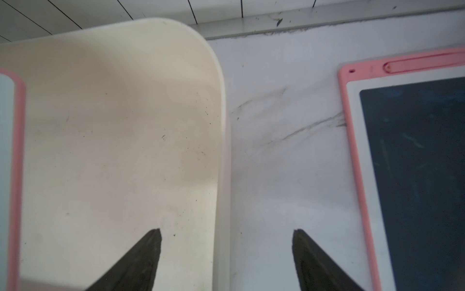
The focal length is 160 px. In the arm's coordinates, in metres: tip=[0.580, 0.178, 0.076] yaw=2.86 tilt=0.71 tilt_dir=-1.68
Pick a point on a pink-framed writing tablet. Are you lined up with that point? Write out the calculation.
Pink-framed writing tablet: pixel (402, 94)
Spot straight below the gripper: (234, 222)
Offset right in the picture ≈ 0.135 m
Offset up in the picture ≈ 0.094 m
Picture right, in the arm's axes = (cos(yaw), sin(yaw)) = (cos(2.86), sin(2.86)) = (-0.961, 0.278)
Picture up, in the arm's axes = (-sin(yaw), cos(yaw)) = (-0.278, -0.961)
Move = offset right * picture right + offset up * picture up = 0.135 * (-0.961, 0.278) + 0.094 * (-0.278, -0.961) = (-0.156, -0.053) m
New position = tip + move = (0.580, 0.178) + (-0.156, -0.053) = (0.424, 0.125) m
Length of the move = sqrt((-0.156)^2 + (-0.053)^2) = 0.165 m
Lined up (within 0.02 m)? 0.165 >= 0.02, so no
